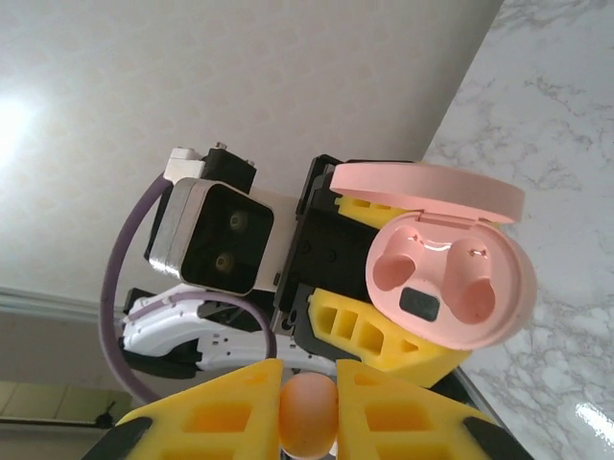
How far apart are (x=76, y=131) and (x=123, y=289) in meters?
0.299

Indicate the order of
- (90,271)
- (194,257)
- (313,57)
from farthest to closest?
1. (90,271)
2. (313,57)
3. (194,257)

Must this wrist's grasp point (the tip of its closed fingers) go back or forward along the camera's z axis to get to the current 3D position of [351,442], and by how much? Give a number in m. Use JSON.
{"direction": "back", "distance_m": 0.036}

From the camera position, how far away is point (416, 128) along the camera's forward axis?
74.8 centimetres

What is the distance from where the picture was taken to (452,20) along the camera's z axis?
67.3 centimetres

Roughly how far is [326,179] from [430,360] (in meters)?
0.092

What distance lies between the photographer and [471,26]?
68.6 centimetres

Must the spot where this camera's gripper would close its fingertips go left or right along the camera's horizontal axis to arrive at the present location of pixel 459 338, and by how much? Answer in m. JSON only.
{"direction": "right", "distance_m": 0.044}

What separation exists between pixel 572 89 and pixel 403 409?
1.782ft

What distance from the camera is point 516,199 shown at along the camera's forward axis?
0.090m

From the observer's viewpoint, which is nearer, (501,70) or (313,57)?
(501,70)

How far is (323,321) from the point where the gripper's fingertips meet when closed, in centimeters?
6.5

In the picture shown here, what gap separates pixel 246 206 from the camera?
0.518 ft

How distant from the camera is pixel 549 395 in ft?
1.309

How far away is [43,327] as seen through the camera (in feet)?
3.625

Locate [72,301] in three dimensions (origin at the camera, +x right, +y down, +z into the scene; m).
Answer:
(-0.458, 0.134, 0.734)

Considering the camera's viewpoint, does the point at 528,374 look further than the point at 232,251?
Yes

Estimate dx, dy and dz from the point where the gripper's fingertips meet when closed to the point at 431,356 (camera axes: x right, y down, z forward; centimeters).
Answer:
(4.0, 0.4, 2.8)

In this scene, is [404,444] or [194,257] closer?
[404,444]

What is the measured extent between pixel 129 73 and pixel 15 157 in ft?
0.742

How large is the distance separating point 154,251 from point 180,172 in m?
0.043

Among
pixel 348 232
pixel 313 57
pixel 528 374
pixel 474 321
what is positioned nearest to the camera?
pixel 474 321

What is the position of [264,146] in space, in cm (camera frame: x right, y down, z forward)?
(-7.7, -15.7, 68.5)

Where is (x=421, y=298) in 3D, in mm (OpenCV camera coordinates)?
(37, 21, 122)

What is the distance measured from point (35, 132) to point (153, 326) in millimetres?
403

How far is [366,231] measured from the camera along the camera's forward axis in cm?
19.2

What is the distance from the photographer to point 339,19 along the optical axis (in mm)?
625
